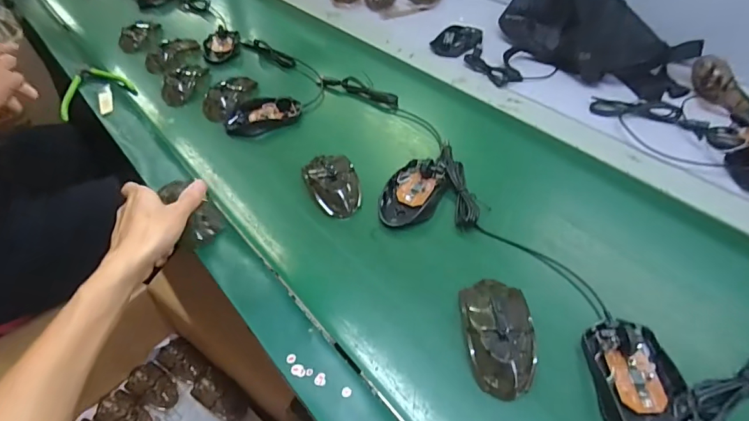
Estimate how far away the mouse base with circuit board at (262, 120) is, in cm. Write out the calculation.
Edge pixels: (224, 127), (299, 102)
True size ≈ 11.8 cm
Size in the image = √((299 - 224)² + (127 - 102)²) = 79 px
Focal length ≈ 440 px
Depth = focal length · true size / size in the image = 440 · 11.8 / 79 = 65.7 cm
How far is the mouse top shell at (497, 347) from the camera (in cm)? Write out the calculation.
Edge pixels: (486, 278), (512, 400)
True size ≈ 11.3 cm
Size in the image = √((512 - 486)² + (400 - 278)²) = 125 px
Depth = focal length · true size / size in the image = 440 · 11.3 / 125 = 39.8 cm
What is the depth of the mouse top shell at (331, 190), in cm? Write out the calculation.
Edge pixels: (331, 155), (331, 217)
True size ≈ 7.7 cm
Size in the image = 217 - 155 = 62 px
Depth = focal length · true size / size in the image = 440 · 7.7 / 62 = 54.6 cm
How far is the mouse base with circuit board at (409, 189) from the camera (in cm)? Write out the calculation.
Edge pixels: (382, 190), (447, 190)
True size ≈ 7.8 cm
Size in the image = 447 - 382 = 65 px
Depth = focal length · true size / size in the image = 440 · 7.8 / 65 = 52.8 cm
